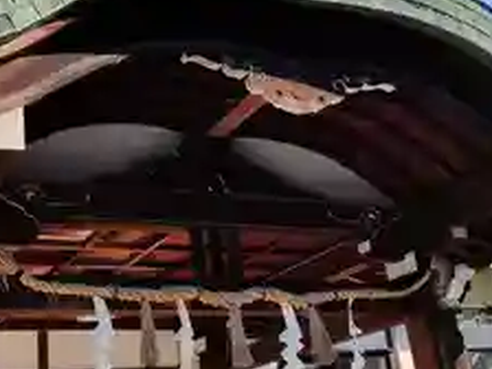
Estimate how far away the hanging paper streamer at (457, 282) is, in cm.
520.7
